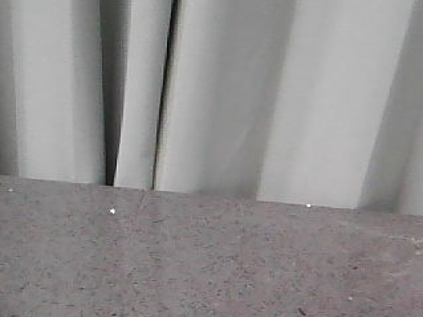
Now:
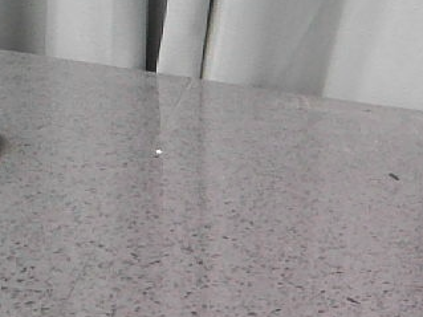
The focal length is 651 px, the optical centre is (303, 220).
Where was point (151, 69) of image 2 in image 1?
[111, 178]
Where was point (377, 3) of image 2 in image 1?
[300, 121]
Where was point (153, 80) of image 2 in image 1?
[113, 196]
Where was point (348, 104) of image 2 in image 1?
[277, 207]
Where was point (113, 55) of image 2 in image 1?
[77, 174]
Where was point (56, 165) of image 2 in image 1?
out of view
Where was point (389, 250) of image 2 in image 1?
out of view
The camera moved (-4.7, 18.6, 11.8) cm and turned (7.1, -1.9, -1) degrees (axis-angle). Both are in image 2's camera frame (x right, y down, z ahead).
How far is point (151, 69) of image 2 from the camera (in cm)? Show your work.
Same point in image 1: (111, 178)
Lens distortion: small
Without the rotation = (111, 178) rotated by (-7.1, 1.9, 1) degrees = (134, 256)
Shift in y = 256 - 69 = 187 px
Pixels from centre = 256 - 220 = 36 px
Depth = (focal length * move down - pixels from centre * move ahead) / shift = (651 * 18.6 - 36 * 11.8) / 187 = (12108.6 - 424.8) / 187 = 11683.8 / 187 = 62.5 cm
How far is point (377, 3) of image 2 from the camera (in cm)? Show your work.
Same point in image 1: (300, 121)
Lens distortion: small
Without the rotation = (300, 121) rotated by (-7.1, 1.9, 1) degrees = (323, 203)
Shift in y = 203 - 3 = 200 px
Pixels from centre = 203 - 220 = -17 px
Depth = (focal length * move down - pixels from centre * move ahead) / shift = (651 * 18.6 - (-17) * 11.8) / 200 = (12108.6 - (-200.6)) / 200 = 12309.2 / 200 = 61.5 cm
